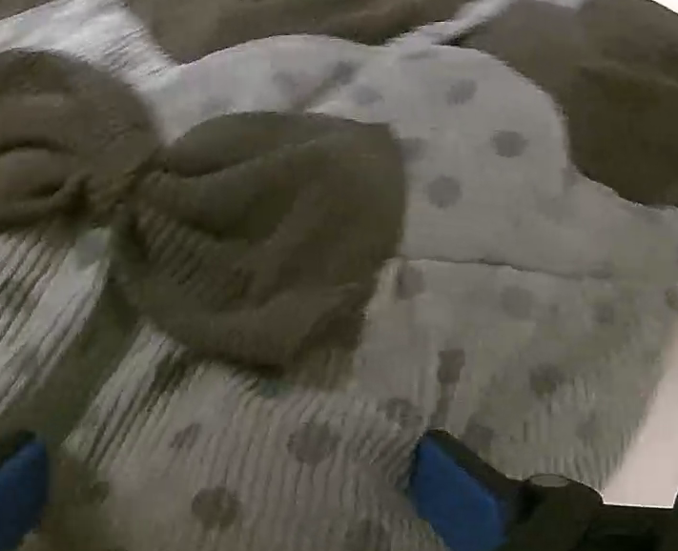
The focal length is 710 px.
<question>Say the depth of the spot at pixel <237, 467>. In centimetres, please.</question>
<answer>The camera is 13.4 centimetres from the spot at pixel <237, 467>.</answer>
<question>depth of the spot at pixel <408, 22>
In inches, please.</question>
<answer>The depth is 9.0 inches.</answer>
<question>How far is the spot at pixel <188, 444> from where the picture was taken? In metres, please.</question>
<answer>Maybe 0.136 metres.</answer>
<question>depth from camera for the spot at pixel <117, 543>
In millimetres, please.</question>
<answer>It's roughly 124 millimetres from the lens.</answer>
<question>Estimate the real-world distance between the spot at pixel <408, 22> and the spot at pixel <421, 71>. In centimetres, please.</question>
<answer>Looks like 3.6 centimetres.</answer>
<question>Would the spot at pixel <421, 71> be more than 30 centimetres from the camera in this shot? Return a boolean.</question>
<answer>false</answer>
